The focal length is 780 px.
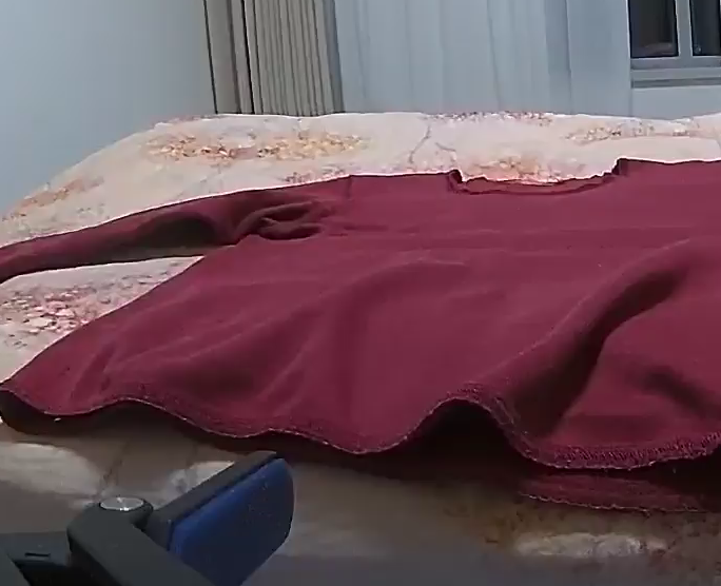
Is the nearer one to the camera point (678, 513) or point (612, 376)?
point (678, 513)

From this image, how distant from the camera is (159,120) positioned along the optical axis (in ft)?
9.09

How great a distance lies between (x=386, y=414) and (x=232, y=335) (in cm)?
10.4

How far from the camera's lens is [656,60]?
3.06 m

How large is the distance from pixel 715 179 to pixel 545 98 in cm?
239.5

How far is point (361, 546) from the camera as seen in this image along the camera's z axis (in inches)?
11.20

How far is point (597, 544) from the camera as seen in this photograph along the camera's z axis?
0.836ft

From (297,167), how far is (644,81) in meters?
2.41

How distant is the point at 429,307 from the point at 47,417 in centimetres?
19.4

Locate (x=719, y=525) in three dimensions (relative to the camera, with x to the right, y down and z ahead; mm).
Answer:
(120, 82, 244)

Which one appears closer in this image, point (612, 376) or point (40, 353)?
point (612, 376)

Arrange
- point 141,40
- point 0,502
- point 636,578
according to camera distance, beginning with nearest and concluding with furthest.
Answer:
point 636,578 < point 0,502 < point 141,40

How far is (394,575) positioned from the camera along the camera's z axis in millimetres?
281

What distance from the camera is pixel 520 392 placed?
275 mm

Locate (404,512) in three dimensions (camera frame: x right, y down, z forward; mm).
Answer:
(14, 80, 282)

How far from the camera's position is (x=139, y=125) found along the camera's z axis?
104.11 inches

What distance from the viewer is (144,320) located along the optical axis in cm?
41.7

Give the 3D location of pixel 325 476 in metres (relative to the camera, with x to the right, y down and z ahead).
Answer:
(-0.015, 0.069, 0.296)

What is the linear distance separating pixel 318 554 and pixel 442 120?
2.715ft

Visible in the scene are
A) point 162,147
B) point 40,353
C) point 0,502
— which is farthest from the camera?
point 162,147

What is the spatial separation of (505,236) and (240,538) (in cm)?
46.2

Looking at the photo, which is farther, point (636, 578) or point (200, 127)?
point (200, 127)

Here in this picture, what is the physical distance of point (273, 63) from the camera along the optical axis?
10.142 ft
